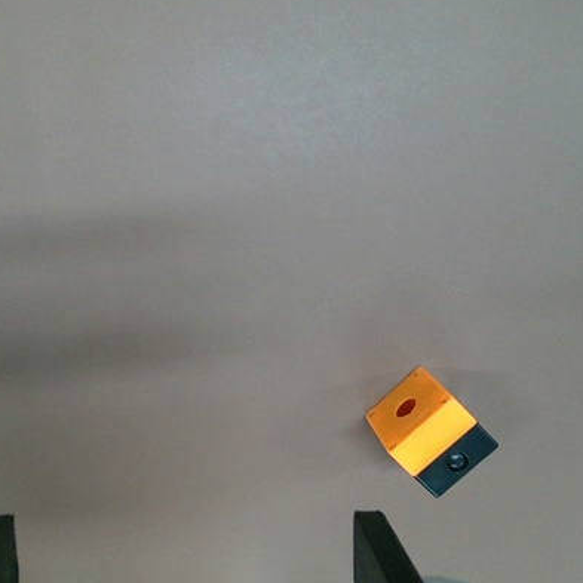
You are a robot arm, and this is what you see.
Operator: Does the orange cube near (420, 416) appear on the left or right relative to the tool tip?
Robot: right
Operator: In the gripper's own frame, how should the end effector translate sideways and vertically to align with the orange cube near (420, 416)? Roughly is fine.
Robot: right 18 centimeters, down 7 centimeters
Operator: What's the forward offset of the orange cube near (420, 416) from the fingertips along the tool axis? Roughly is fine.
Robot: about 32 centimeters
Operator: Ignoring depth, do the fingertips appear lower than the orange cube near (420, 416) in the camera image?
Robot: yes
